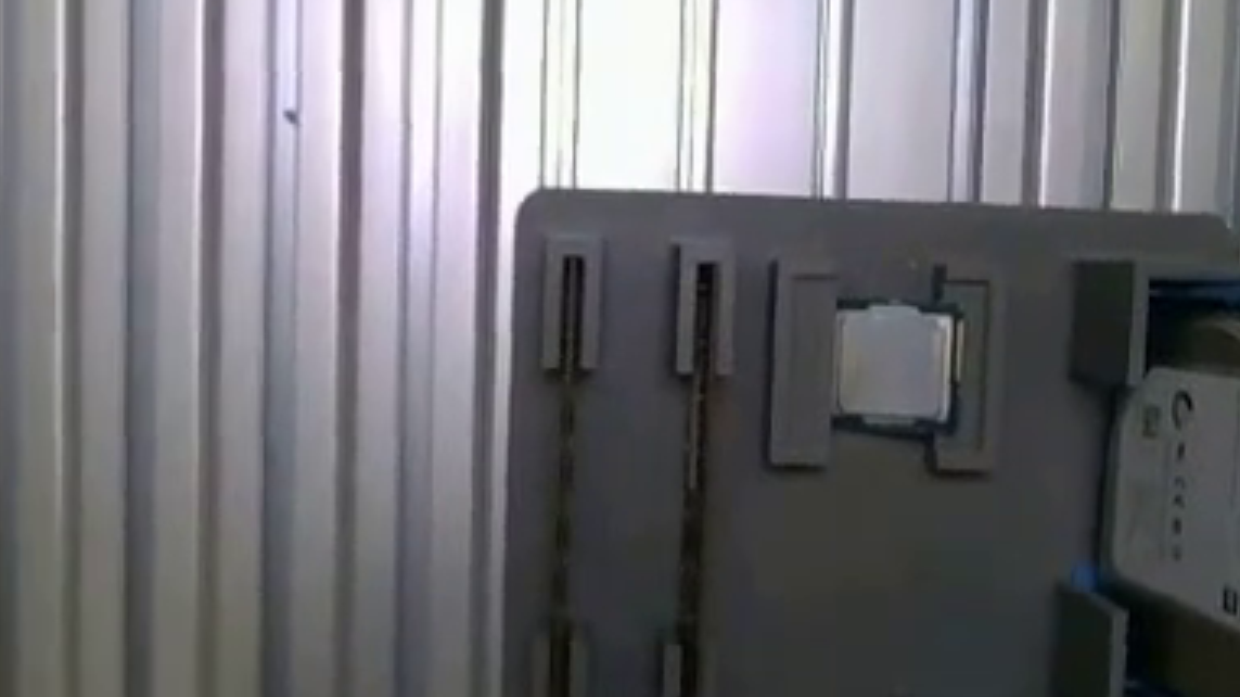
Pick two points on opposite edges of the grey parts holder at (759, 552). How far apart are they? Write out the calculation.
Physical size ≈ 16.8 cm
Edge pixels: (509, 537), (1088, 555)
Apparent size = √((1088 - 509)² + (555 - 537)²) = 579 px
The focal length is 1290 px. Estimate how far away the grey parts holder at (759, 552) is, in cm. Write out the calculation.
Depth = focal length · physical size / apparent size = 1290 · 16.8 / 579 = 37.4 cm
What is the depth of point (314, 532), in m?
0.37
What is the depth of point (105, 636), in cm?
37.5
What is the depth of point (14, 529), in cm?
37.3
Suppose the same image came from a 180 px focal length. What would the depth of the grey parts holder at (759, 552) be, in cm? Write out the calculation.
Depth = focal length · physical size / apparent size = 180 · 16.8 / 579 = 5.2 cm
